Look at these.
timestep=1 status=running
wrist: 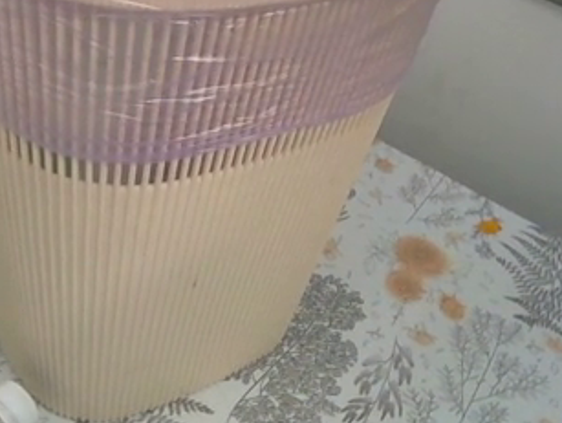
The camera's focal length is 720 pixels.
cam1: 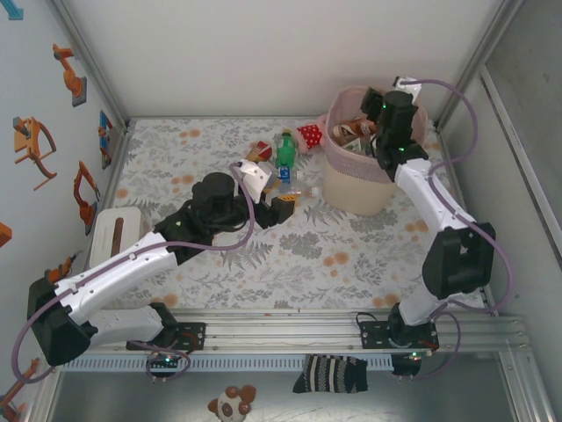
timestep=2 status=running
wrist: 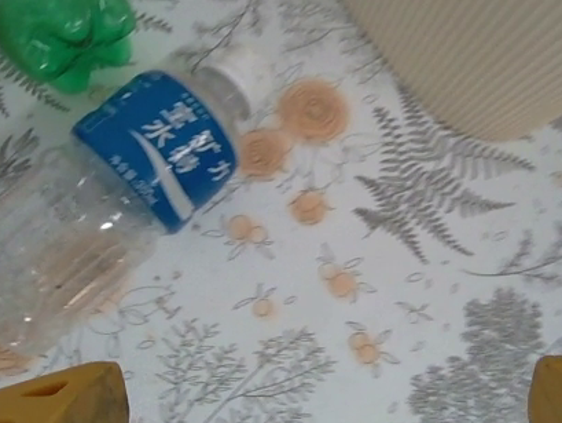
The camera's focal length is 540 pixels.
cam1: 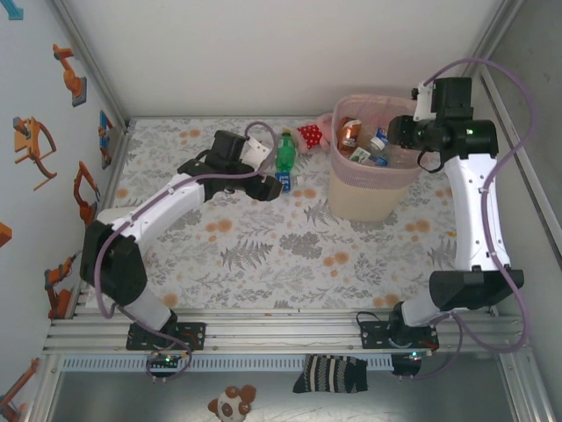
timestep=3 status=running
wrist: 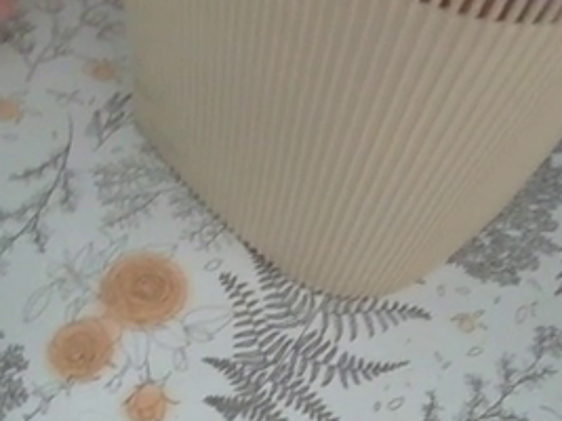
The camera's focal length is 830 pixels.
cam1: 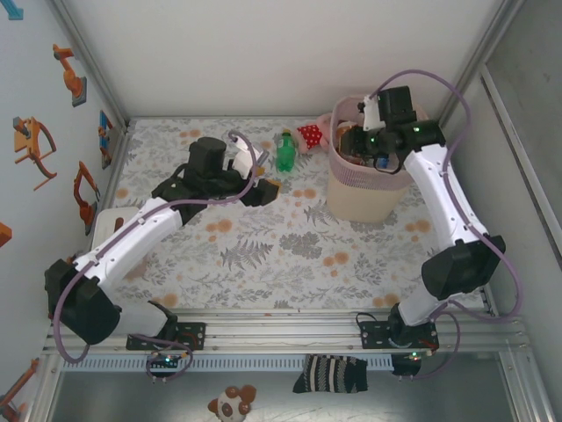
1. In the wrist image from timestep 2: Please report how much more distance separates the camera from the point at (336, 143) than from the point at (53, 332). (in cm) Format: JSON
{"answer_cm": 5.7}
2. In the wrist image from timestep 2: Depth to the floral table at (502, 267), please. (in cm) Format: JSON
{"answer_cm": 30.1}
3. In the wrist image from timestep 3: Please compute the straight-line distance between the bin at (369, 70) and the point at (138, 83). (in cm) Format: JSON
{"answer_cm": 17.2}
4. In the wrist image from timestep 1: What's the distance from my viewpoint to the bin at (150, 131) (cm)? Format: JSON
{"answer_cm": 27.3}
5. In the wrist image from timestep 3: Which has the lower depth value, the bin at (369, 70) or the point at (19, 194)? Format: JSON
{"answer": "bin at (369, 70)"}
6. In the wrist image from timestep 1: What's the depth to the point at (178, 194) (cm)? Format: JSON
{"answer_cm": 30.7}
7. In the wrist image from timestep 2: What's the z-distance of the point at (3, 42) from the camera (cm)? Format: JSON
{"answer_cm": 24.7}
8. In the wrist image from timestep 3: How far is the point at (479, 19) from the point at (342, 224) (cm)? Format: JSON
{"answer_cm": 13.2}
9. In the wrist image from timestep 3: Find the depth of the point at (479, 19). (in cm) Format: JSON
{"answer_cm": 24.3}
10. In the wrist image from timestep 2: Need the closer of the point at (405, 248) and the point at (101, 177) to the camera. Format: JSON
{"answer": "point at (101, 177)"}
